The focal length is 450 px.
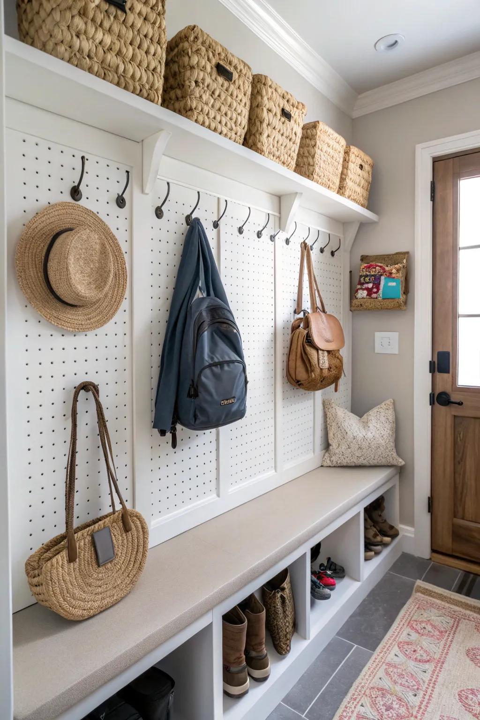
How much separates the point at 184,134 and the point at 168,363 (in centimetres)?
74

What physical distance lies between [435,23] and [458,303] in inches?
52.9

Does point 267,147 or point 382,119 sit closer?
point 267,147

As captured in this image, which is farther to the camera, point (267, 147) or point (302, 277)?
point (302, 277)

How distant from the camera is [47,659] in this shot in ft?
3.40

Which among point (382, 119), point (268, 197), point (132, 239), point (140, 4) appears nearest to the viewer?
point (140, 4)

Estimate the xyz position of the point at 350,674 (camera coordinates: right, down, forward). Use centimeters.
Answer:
(42, 121, 171)

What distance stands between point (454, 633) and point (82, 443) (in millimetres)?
1791

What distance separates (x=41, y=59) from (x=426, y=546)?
2816mm

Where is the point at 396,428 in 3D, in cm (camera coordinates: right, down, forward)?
(95, 42, 270)

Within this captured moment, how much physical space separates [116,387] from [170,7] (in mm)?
1373

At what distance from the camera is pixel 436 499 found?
257cm

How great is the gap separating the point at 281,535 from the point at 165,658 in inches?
21.9

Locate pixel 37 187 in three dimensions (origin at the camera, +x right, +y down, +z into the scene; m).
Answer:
(-0.57, -0.48, 1.25)

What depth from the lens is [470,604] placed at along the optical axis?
6.95 ft

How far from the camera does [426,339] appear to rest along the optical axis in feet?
8.38

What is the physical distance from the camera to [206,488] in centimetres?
181

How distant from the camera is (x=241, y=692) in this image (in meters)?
1.48

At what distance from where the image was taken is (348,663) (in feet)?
5.80

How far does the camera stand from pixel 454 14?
2.01 metres

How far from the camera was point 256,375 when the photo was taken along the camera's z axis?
2.06m

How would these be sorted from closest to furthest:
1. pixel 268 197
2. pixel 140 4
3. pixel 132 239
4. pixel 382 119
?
pixel 140 4 < pixel 132 239 < pixel 268 197 < pixel 382 119

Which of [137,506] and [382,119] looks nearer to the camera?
[137,506]
